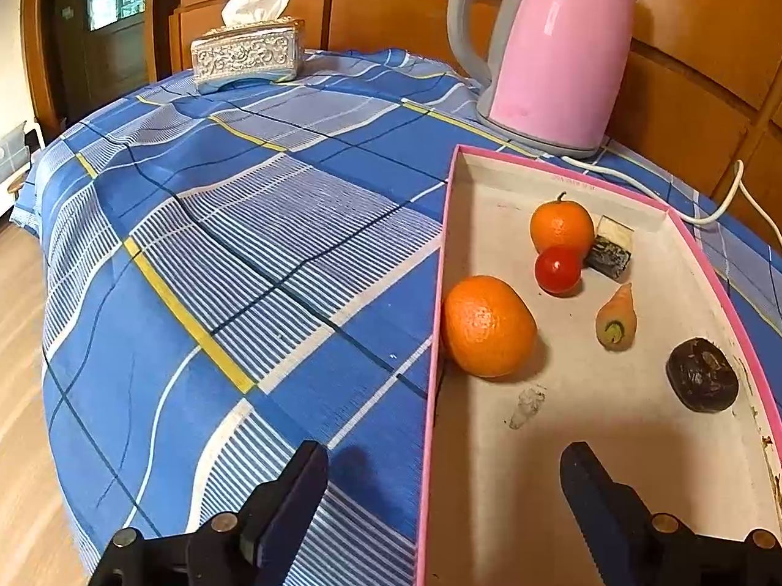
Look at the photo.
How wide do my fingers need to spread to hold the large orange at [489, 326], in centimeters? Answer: About 3.5 centimeters
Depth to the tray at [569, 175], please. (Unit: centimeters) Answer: About 25.1 centimeters
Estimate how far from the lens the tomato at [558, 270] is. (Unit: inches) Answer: About 7.3 inches
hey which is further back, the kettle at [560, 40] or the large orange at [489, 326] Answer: The kettle
